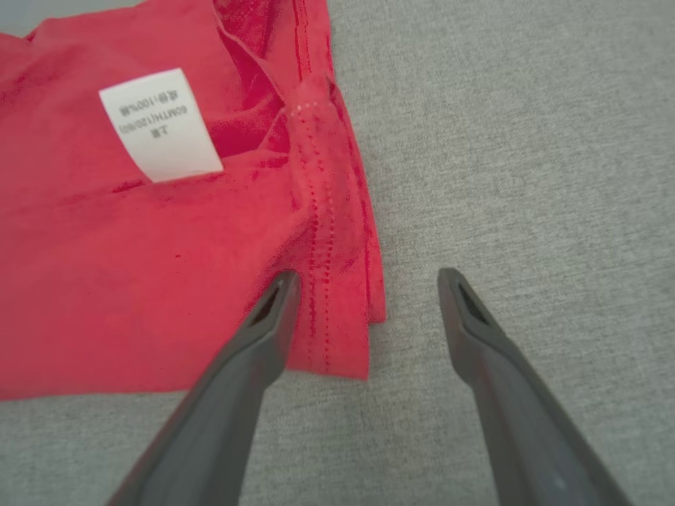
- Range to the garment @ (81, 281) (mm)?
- ~138 millimeters.
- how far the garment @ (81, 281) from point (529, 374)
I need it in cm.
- ~15.6 centimeters.
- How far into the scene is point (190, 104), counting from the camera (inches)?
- ~4.3 inches.
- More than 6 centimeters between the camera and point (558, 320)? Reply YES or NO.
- YES.
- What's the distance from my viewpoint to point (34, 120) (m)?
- ~0.178 meters.
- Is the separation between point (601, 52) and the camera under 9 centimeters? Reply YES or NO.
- NO.
